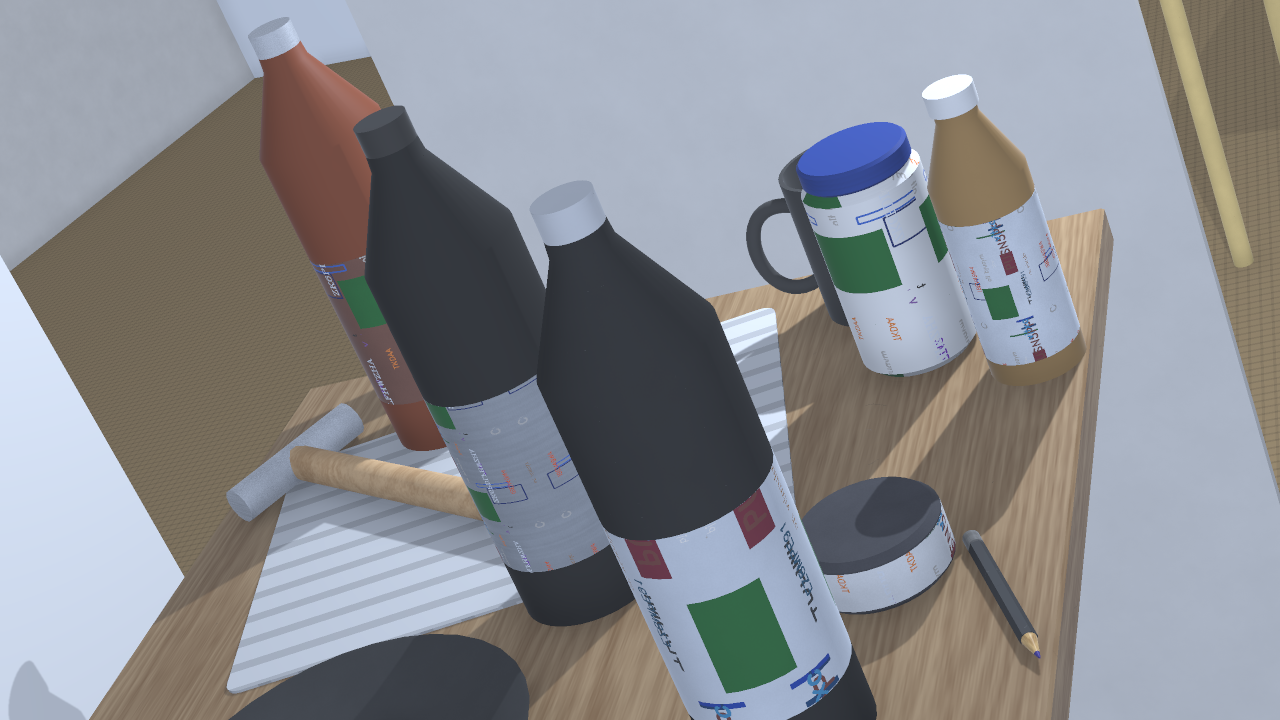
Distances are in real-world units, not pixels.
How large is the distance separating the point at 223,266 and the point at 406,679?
3527 millimetres

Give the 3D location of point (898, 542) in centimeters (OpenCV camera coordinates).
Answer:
(13.6, 9.6, 111.0)

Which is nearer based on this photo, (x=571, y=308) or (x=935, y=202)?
(x=571, y=308)

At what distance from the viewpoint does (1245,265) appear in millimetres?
2998

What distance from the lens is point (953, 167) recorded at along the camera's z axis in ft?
3.978

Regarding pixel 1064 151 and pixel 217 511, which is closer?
pixel 1064 151

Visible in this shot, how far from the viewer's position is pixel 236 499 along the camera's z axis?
4.896ft

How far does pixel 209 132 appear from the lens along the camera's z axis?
5609 millimetres

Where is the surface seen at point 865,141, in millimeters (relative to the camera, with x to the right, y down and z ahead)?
(138, -133, 1293)

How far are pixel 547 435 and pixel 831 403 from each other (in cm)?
24.2

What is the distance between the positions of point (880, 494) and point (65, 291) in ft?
13.207

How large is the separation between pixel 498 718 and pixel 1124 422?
93.9 centimetres

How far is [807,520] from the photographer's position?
3.810ft

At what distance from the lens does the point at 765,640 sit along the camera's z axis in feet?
3.240

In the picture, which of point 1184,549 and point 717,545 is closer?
point 717,545

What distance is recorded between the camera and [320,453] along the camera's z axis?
1.491 metres

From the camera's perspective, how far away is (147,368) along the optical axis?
4273mm
